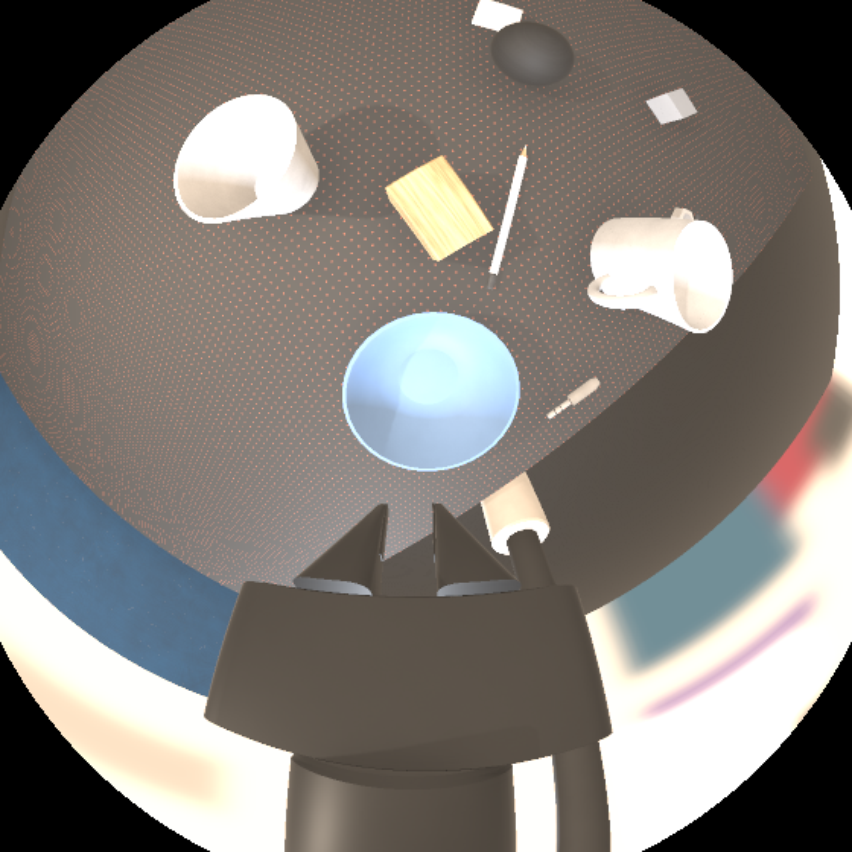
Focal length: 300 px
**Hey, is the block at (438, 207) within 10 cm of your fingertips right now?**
no

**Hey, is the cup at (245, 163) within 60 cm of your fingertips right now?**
yes

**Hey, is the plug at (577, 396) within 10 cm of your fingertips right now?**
no

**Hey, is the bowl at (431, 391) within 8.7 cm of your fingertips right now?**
no

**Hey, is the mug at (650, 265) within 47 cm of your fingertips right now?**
yes

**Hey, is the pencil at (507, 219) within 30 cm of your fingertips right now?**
yes

